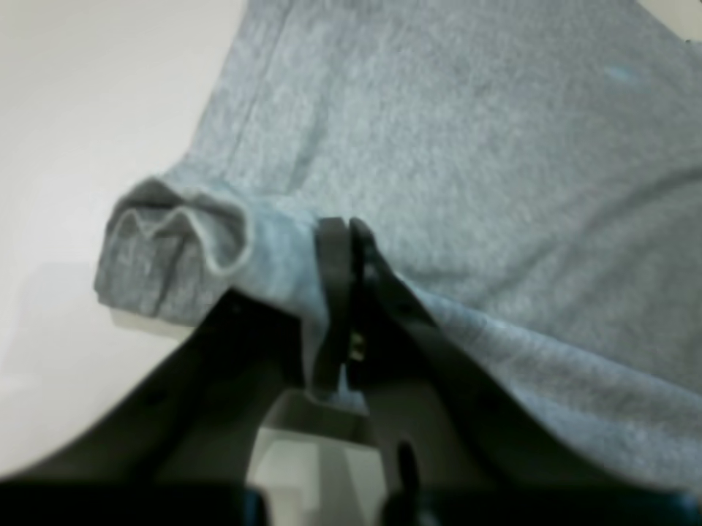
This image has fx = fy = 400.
<question>Estimate how far the point at x=240, y=173 lies from the shirt at x=512, y=183 in the physical scene. [millimetres] Roughly is fine.</question>
<answer>About 172 mm</answer>
<question>What depth would a depth sensor at the camera report for the point at x=684, y=27, in millimetres? Roughly is fine.</question>
<answer>About 439 mm</answer>
<question>From the camera's point of view, is the point at x=109, y=36 or the shirt at x=512, y=183 farther away?</question>
<answer>The shirt at x=512, y=183</answer>
<question>Estimate the camera's range to the point at x=118, y=324. [millimetres] Roughly is fine.</question>
<answer>About 146 mm</answer>
<question>From this vantage point, how far off is the point at x=697, y=139, in millimetres? Roughly is fine.</question>
<answer>About 371 mm</answer>
<question>Which one is closer to the lens, the point at x=349, y=88 or the point at x=240, y=173, in this image?</question>
<answer>The point at x=240, y=173</answer>
